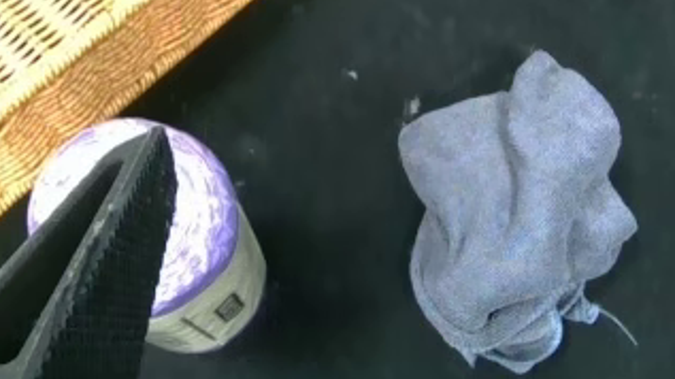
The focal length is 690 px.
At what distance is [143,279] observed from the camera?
0.106 meters

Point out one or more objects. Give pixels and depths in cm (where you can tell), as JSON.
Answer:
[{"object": "grey cloth", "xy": [524, 209], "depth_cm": 26.6}, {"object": "roll", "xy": [186, 241]}]

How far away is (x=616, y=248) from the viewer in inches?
11.50

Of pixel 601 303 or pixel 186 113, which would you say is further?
pixel 186 113

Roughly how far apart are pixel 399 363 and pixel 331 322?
0.035m

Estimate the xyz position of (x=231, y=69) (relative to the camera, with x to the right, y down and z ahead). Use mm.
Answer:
(-52, -60, 344)

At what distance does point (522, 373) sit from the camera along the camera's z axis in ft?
0.993

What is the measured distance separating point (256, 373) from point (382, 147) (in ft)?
0.390

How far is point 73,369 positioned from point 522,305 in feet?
0.748

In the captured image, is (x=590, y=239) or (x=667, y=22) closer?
(x=590, y=239)

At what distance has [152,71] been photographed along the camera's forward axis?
33.1cm

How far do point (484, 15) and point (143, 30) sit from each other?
17.4 cm

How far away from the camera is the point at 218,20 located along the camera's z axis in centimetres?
34.5

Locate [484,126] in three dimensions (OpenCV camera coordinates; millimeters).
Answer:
(64, -27, 293)

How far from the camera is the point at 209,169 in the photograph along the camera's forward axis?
0.212 m

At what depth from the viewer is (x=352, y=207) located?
1.062 feet

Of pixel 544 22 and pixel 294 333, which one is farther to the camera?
pixel 544 22

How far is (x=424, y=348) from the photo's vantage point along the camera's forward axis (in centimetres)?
30.5
